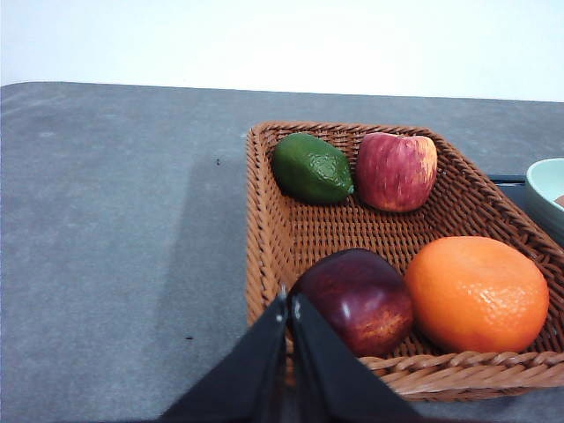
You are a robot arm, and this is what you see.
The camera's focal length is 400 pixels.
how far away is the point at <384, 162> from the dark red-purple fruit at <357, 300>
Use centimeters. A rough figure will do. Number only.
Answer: 17
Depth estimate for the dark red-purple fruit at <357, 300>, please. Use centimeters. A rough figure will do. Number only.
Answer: 20
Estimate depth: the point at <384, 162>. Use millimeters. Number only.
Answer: 337
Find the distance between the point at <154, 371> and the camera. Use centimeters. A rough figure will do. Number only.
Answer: 23
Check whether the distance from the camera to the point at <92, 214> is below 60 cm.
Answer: yes
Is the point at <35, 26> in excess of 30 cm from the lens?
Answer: yes
